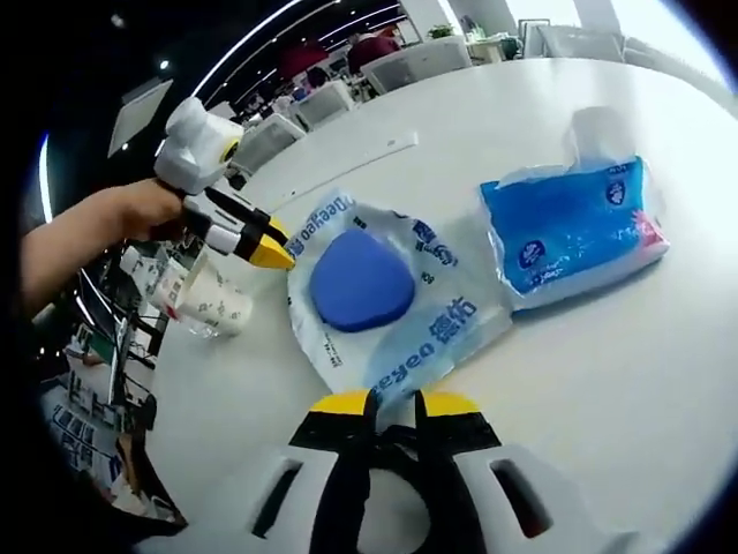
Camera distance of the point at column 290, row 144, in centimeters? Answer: 89.7cm
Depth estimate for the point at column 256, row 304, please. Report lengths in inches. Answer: 10.8in
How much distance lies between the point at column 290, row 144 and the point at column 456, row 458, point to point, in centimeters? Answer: 116.6cm
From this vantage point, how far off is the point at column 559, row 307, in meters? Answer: 0.122m
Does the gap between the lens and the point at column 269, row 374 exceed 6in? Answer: Yes
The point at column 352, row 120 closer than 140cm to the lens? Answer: Yes
